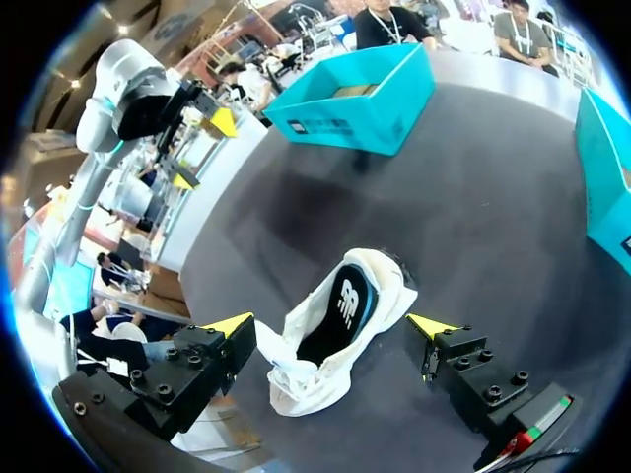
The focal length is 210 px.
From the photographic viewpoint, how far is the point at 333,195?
1.344 feet

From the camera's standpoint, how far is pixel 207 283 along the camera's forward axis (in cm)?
53.9

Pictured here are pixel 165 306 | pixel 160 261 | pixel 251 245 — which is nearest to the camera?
pixel 251 245

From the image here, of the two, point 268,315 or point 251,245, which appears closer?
point 268,315

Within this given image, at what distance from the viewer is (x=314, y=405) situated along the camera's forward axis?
0.220 m

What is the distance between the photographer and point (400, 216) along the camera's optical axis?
32.1 cm

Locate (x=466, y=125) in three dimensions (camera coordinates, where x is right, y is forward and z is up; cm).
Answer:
(28.4, 31.1, 24.2)

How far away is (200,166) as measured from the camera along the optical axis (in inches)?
40.16

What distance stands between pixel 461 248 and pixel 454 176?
0.129 meters

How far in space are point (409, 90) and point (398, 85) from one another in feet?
0.157

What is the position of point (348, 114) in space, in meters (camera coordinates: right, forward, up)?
(0.034, 0.329, 0.234)

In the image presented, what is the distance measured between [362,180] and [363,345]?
299 mm

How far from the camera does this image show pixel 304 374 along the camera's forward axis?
0.183 metres

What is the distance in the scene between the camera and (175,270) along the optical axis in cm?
107.8

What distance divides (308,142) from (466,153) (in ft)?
1.325

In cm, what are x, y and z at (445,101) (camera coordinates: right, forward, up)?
(28.0, 35.9, 34.4)

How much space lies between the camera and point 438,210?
11.47 inches

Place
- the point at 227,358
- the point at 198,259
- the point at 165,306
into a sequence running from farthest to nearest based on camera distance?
the point at 165,306, the point at 198,259, the point at 227,358

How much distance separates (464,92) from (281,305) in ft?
2.192

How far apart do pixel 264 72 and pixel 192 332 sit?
2.310m

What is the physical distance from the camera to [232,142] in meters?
1.048

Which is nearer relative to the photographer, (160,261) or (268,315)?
(268,315)

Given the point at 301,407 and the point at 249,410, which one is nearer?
the point at 301,407
